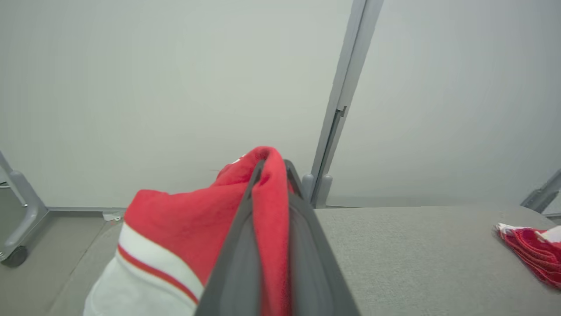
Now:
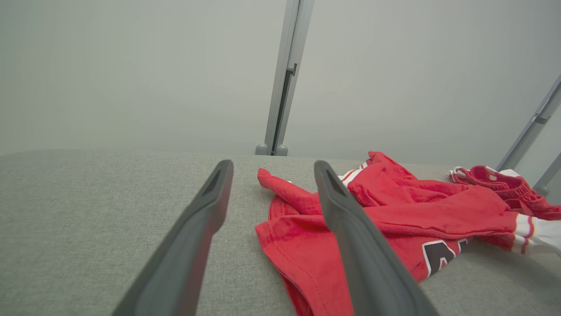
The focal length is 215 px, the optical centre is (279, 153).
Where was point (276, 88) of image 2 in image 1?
[325, 128]
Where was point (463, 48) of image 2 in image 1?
[517, 79]
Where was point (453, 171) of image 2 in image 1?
[501, 228]
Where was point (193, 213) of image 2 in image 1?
on the gripper
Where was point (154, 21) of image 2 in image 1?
[216, 80]
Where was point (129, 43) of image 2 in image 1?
[193, 100]
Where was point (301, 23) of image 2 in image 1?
[353, 70]
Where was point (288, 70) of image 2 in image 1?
[337, 111]
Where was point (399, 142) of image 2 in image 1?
[442, 167]
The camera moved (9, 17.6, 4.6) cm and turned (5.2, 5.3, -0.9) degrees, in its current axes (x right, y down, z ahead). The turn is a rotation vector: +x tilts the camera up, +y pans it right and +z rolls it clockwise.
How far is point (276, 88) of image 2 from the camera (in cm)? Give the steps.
Match in image 1: (325, 128)
Lens distortion: small
Corrected for the turn = (325, 128) rotated by (-5.2, -5.3, 0.9) degrees = (305, 148)
Parallax in y = 148 - 88 = 60 px
Pixels from centre = 148 - 153 = -5 px
Depth = (focal length · move down - pixels from centre · move ahead) / parallax = (215 · 17.6 - (-5) · 4.6) / 60 = (3784 - (-23)) / 60 = 3807 / 60 = 63.5 cm
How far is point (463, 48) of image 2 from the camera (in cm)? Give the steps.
Match in image 1: (517, 79)
Lens distortion: too large to triangulate
Depth by eye ≈ 65.6 cm
